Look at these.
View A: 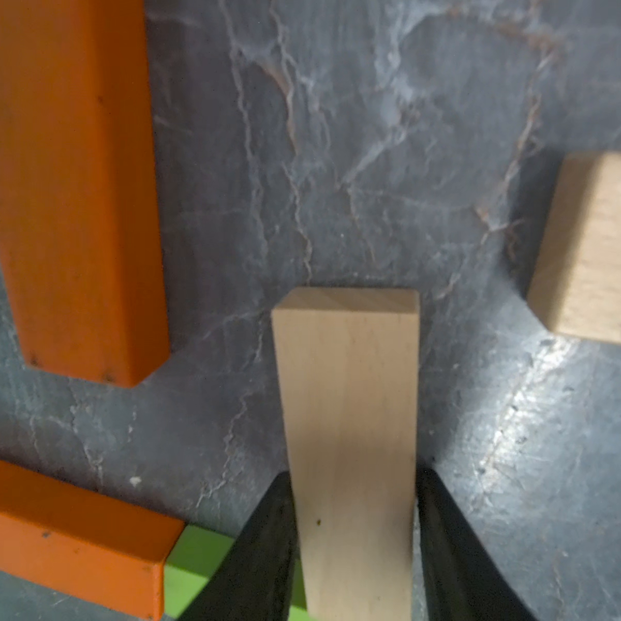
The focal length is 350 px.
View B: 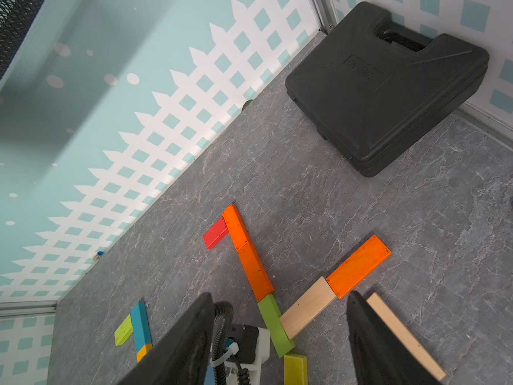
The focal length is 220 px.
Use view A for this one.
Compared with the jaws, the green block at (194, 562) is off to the left.
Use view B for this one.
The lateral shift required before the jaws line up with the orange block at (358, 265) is 0.10 m right.
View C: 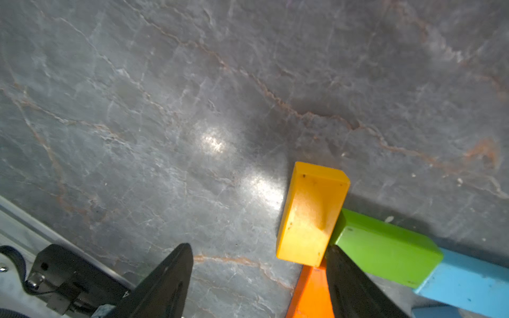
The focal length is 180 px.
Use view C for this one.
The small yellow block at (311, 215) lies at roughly 0.10 m from the camera.
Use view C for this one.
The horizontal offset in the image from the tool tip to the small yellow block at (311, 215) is 0.03 m right.
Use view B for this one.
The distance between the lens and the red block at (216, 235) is 0.43 m.
